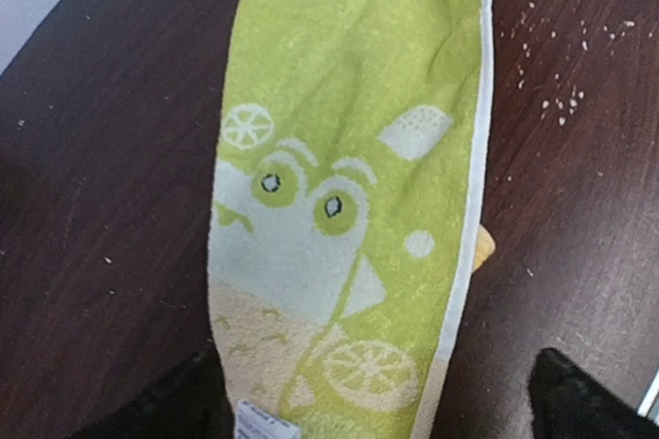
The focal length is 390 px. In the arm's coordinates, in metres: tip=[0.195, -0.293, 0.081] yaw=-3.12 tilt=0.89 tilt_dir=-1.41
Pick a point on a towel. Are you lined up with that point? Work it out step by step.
Towel: pixel (348, 187)
Going straight down, the gripper lands at: (401, 365)
Error right in the picture: about -0.025 m
Error up in the picture: about 0.084 m
Picture right, in the arm's axes = (cos(yaw), sin(yaw)) = (cos(-3.12), sin(-3.12)) = (-1.000, -0.022)
Picture up, in the arm's axes = (-sin(yaw), cos(yaw)) = (0.022, -1.000)
Move = error right * picture right + error up * picture up = -0.025 * (-1.000, -0.022) + 0.084 * (0.022, -1.000) = (0.027, -0.083) m
Target = tip + move = (0.195, -0.293) + (0.027, -0.083) = (0.222, -0.376) m
Length of the move = sqrt(0.027^2 + (-0.083)^2) = 0.087 m
Lined up (within 0.02 m)? 0.087 >= 0.02, so no
